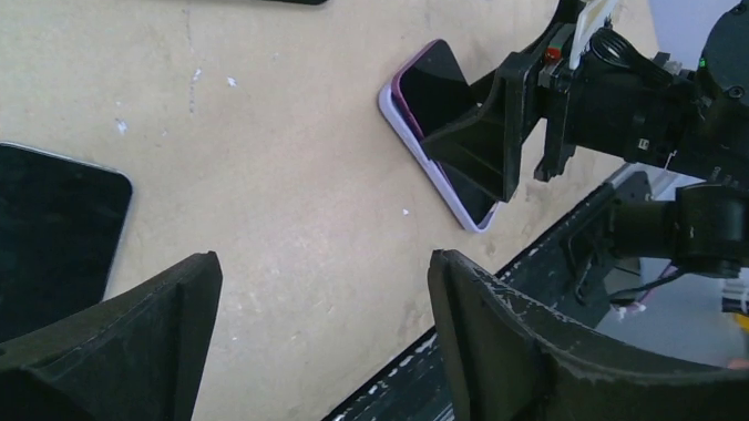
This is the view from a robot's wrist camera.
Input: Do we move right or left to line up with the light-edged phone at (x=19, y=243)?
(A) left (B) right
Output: (A) left
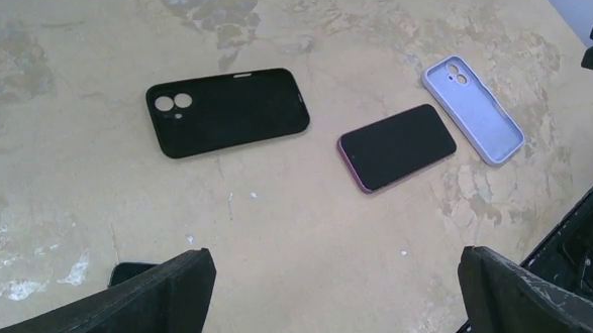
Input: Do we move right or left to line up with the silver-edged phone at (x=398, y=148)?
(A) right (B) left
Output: (A) right
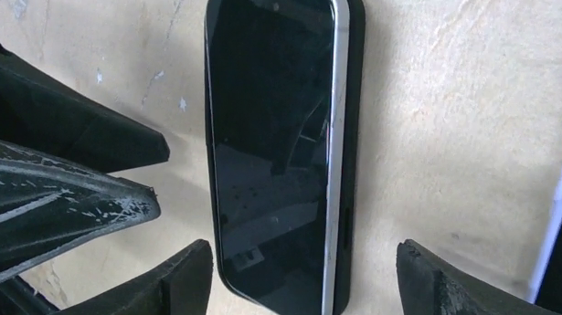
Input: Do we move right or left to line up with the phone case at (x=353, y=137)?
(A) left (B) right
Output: (B) right
